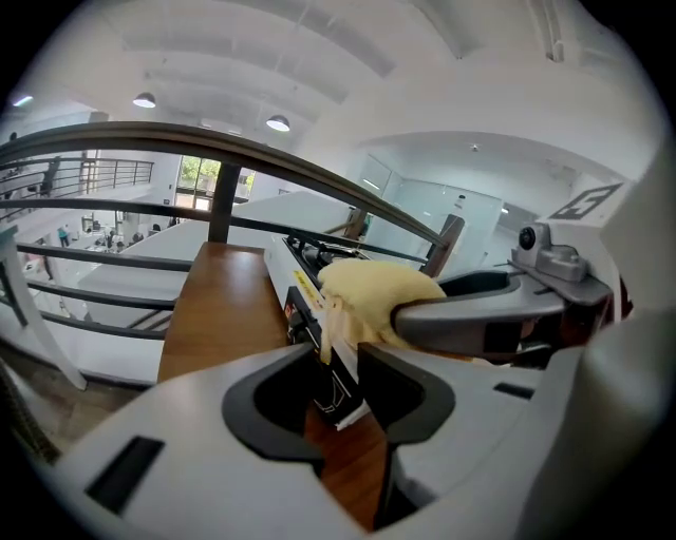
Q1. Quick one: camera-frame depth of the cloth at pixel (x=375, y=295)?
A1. 0.3 ft.

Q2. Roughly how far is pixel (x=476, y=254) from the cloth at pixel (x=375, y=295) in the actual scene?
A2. 12.0 ft.

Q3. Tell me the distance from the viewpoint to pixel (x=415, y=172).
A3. 11.7 ft.

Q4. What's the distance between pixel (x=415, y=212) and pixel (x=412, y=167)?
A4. 4.2 ft.

